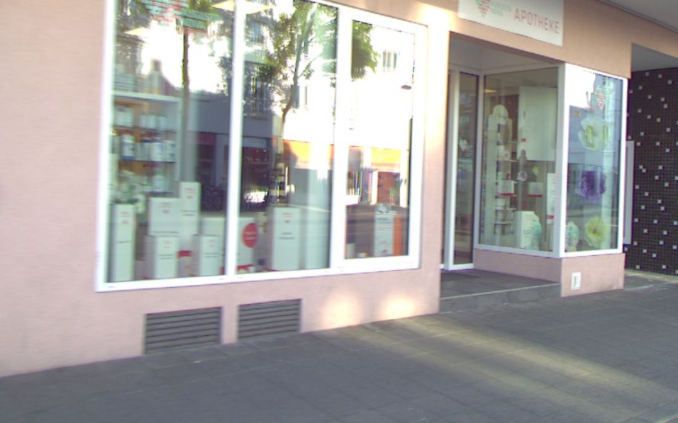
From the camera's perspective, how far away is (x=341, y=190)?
6.07 meters

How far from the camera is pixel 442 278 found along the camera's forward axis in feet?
26.5

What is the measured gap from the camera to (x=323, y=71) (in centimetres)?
601

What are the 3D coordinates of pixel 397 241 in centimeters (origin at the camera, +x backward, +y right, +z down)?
(-676, 55, 28)

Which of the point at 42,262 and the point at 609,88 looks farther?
the point at 609,88

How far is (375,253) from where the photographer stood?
20.7 feet

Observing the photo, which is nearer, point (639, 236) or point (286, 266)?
point (286, 266)

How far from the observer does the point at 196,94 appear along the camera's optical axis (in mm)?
5762

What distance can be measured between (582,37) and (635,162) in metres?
3.86

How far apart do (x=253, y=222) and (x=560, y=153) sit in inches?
167

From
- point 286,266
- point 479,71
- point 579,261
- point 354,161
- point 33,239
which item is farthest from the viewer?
point 479,71

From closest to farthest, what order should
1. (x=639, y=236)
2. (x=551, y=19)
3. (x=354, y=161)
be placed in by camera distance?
(x=354, y=161)
(x=551, y=19)
(x=639, y=236)

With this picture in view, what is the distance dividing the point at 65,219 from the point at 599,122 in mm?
7081

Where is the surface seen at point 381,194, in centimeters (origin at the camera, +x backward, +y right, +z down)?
(-677, 41, -16)

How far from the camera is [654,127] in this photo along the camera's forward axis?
1133cm

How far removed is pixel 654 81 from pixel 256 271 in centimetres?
825

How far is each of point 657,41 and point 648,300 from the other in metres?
3.61

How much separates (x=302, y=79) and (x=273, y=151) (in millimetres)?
653

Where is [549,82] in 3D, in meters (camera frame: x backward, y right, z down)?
(-10.23, 3.06, -1.81)

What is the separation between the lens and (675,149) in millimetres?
11052

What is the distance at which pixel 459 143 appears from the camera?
29.4ft

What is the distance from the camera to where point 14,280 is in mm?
4322
